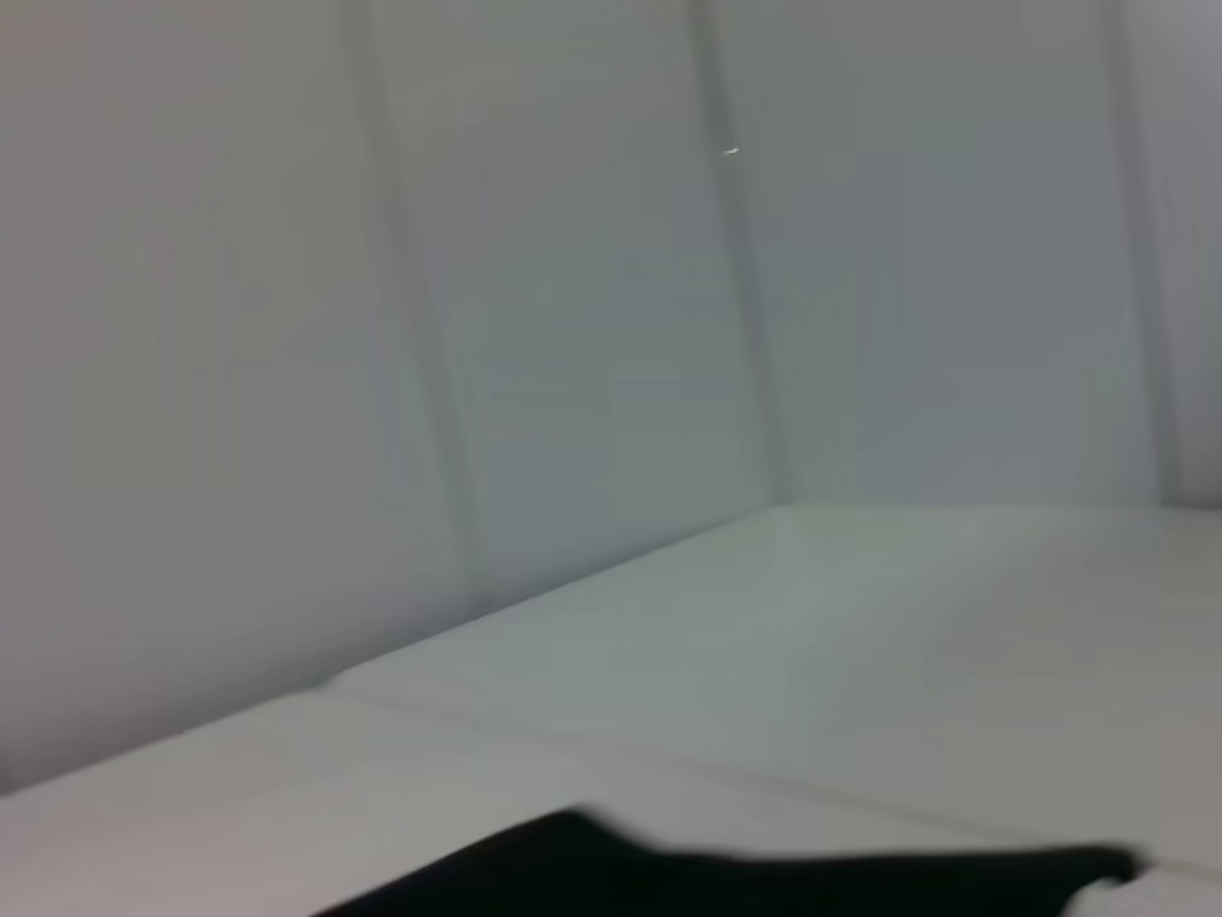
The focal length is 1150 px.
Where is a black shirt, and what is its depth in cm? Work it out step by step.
Position in the image: (728, 881)
Opposite edges: (428, 863), (1148, 863)
Span in the image = 1148 - 428 = 720 px
True span ≈ 28.7 cm
Distance = focal length · true span / span in the image = 1150 · 28.7 / 720 = 45.8 cm
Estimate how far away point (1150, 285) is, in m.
0.946
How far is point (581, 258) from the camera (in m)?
1.053
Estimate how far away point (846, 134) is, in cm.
110.7
